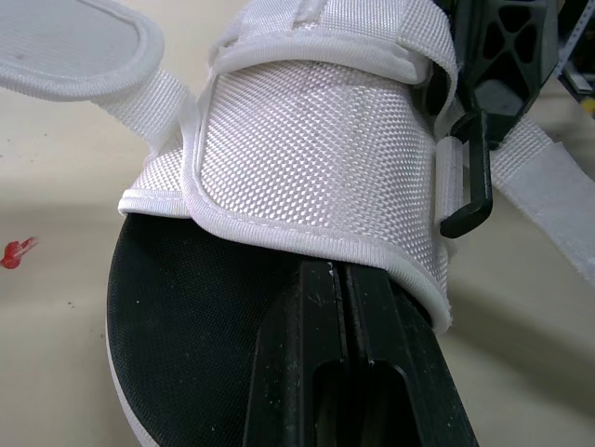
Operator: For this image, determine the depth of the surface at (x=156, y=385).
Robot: roughly 8.4 cm
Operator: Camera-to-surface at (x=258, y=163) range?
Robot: roughly 8.6 cm
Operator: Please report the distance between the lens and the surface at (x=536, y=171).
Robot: roughly 10.8 cm
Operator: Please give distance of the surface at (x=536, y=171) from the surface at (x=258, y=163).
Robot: roughly 8.3 cm
